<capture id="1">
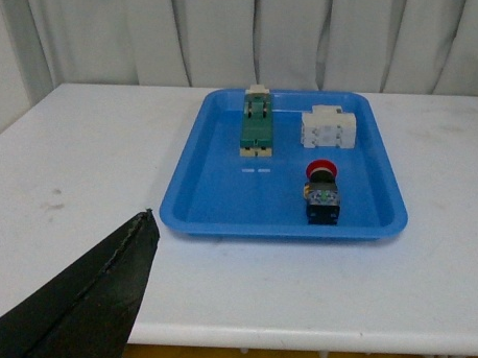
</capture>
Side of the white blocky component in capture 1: right.
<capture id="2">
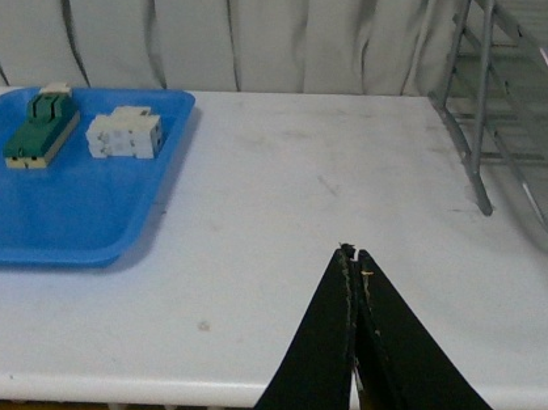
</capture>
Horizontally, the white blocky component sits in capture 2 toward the left.
